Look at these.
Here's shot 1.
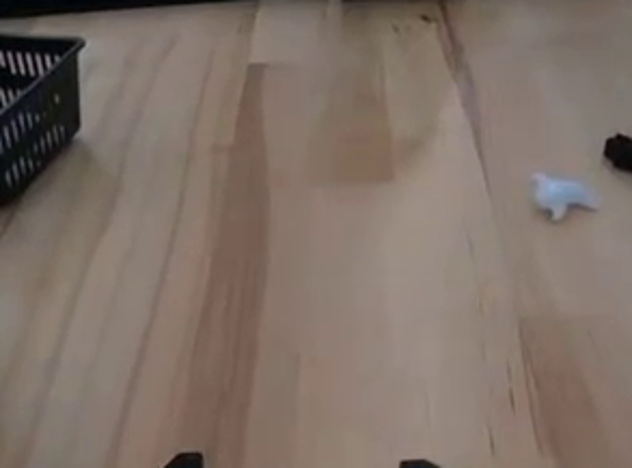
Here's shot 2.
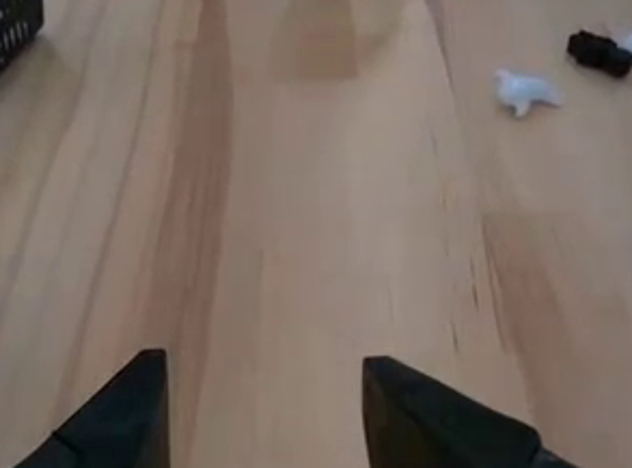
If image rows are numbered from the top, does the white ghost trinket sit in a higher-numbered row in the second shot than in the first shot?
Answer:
no
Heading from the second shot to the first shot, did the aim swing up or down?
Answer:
up
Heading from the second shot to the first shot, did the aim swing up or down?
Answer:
up
